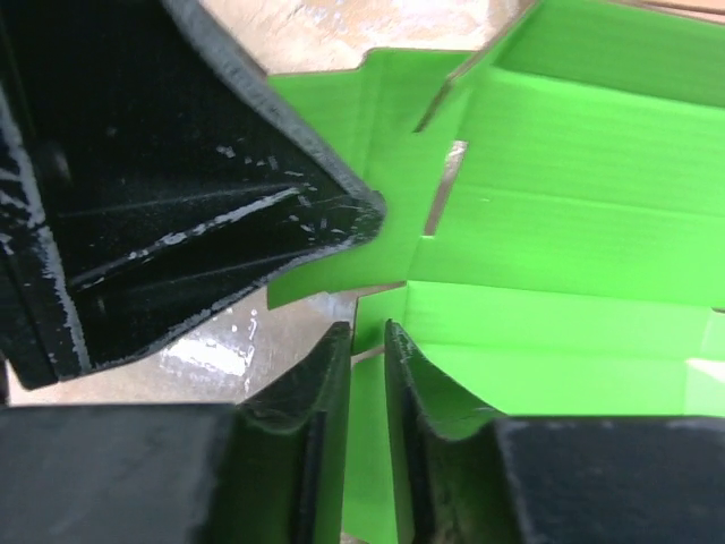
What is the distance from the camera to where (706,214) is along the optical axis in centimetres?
14.4

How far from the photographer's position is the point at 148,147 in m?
0.068

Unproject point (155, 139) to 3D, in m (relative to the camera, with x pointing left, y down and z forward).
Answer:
(0.033, -0.021, 0.068)

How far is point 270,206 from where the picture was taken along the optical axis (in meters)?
0.092

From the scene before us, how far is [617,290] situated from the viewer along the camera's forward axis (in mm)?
172

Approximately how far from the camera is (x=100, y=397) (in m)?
0.176

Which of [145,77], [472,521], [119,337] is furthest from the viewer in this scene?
[119,337]

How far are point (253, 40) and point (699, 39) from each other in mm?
152

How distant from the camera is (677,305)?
0.178 metres

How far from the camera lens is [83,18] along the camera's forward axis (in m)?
0.051

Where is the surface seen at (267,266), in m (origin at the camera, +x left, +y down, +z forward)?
(0.024, -0.003, 0.104)

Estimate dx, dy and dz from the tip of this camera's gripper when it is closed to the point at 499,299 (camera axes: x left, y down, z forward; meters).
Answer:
(-0.050, -0.010, 0.020)

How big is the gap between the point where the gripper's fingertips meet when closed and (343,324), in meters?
0.009

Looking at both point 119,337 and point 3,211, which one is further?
point 119,337

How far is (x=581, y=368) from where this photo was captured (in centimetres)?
17.9

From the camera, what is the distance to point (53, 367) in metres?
0.070

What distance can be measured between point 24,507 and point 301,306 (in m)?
0.149

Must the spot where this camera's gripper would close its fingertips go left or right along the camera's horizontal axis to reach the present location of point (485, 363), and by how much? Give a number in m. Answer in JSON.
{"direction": "right", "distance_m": 0.046}

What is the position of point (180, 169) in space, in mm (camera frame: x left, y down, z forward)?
(32, -18, 75)

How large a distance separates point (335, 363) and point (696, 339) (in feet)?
0.525

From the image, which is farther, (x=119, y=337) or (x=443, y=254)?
(x=443, y=254)

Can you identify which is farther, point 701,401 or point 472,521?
point 701,401

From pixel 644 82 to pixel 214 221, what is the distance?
105 millimetres

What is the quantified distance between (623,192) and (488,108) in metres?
0.059

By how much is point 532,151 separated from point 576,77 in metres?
0.023

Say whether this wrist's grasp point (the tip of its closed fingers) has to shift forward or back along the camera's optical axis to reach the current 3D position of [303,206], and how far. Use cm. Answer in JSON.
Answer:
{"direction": "back", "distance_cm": 5.0}

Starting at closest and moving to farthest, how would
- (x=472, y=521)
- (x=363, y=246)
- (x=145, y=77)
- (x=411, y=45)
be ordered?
(x=472, y=521)
(x=145, y=77)
(x=363, y=246)
(x=411, y=45)
